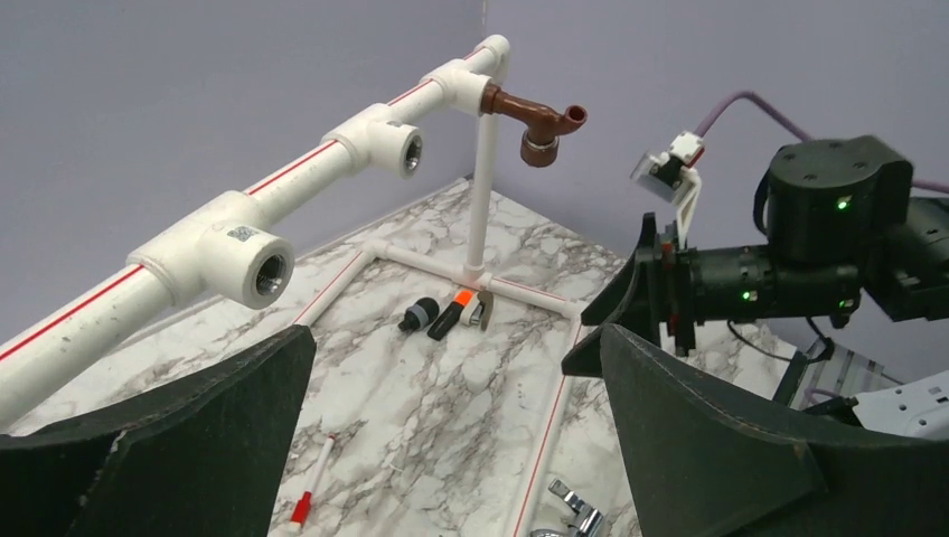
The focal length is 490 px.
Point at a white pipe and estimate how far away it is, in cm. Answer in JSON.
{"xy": [44, 358], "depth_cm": 18.2}
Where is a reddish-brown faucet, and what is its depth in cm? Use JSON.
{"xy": [548, 123], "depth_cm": 44.1}
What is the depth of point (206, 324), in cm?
70.7
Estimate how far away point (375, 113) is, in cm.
35.1
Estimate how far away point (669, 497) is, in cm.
9.8
